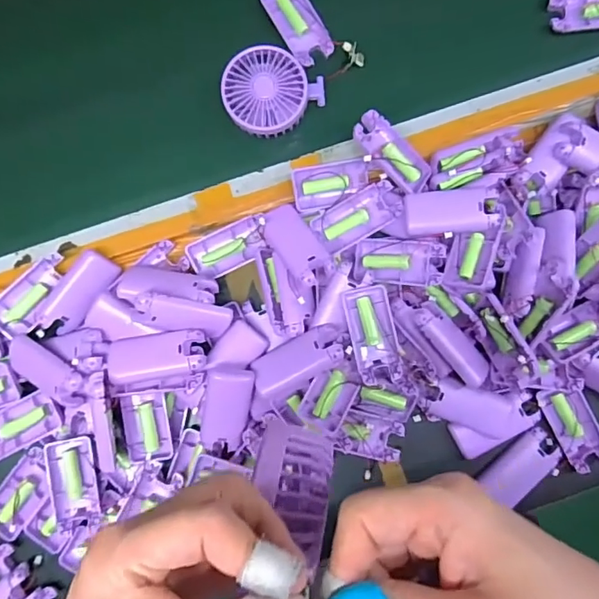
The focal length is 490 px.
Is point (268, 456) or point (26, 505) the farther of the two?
point (26, 505)

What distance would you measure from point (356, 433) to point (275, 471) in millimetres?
267

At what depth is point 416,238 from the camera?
49.8 cm

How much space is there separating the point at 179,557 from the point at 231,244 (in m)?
0.39

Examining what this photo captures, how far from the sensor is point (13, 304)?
522mm

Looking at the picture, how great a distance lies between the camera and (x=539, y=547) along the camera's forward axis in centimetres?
17.6

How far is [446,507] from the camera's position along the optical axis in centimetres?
18.4

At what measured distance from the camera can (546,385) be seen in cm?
49.8

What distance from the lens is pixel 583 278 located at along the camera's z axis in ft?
1.60

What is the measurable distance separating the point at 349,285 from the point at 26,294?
1.091 ft

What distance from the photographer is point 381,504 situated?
0.19m

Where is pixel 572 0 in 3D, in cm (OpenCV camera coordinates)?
(29.9, -32.6, 51.8)

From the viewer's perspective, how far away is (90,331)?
1.654ft

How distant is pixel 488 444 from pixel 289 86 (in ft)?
1.39

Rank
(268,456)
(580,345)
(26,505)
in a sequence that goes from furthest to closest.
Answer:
(26,505)
(580,345)
(268,456)

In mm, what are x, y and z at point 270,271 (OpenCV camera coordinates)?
(-29, -30, 523)

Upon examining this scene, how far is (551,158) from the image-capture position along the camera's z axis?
0.49 metres

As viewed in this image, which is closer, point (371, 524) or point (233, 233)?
point (371, 524)

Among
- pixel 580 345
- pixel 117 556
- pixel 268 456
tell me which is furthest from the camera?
pixel 580 345

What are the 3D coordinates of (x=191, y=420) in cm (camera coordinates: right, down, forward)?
(-11.5, 13.0, 54.3)

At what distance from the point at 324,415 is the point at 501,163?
0.32 meters

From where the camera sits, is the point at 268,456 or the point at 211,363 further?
the point at 211,363

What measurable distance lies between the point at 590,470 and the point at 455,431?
0.478 feet
